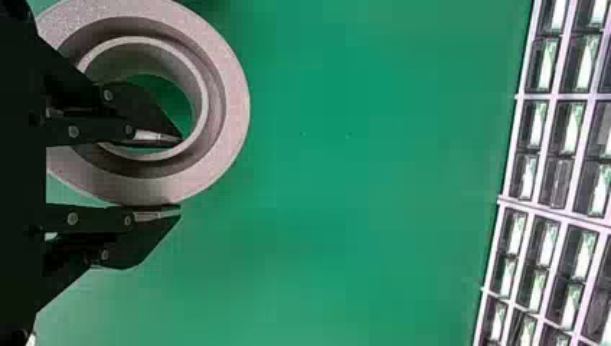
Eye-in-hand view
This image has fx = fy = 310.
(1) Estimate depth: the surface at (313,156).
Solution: 37.5 centimetres
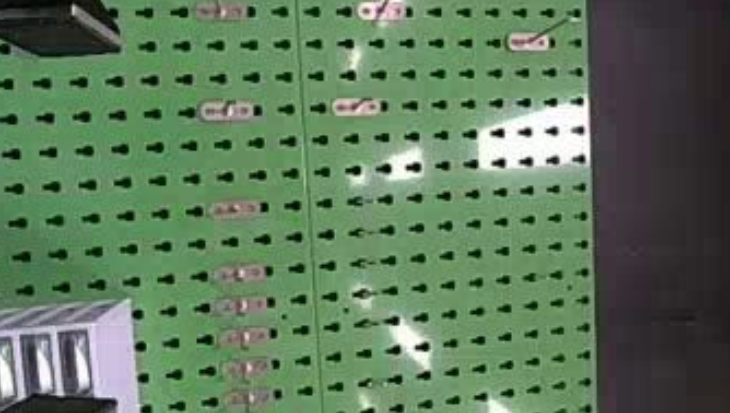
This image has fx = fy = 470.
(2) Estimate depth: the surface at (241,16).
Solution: 71.6 centimetres
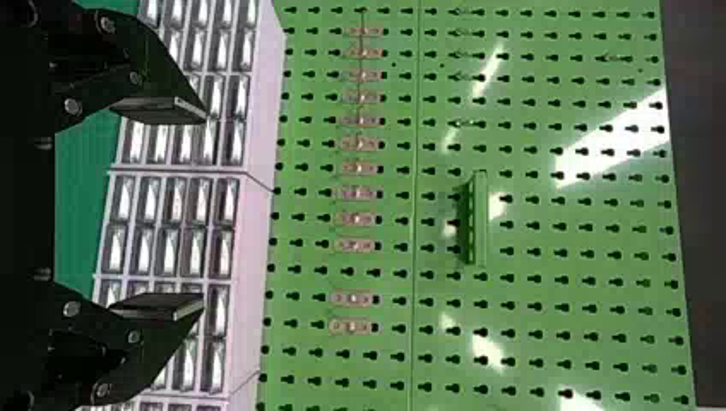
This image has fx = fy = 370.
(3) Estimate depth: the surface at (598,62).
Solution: 74.4 centimetres
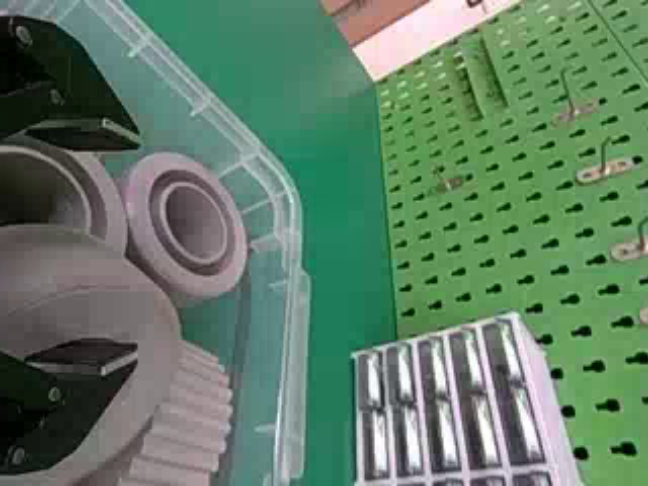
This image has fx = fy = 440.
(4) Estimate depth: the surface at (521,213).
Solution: 73.6 centimetres
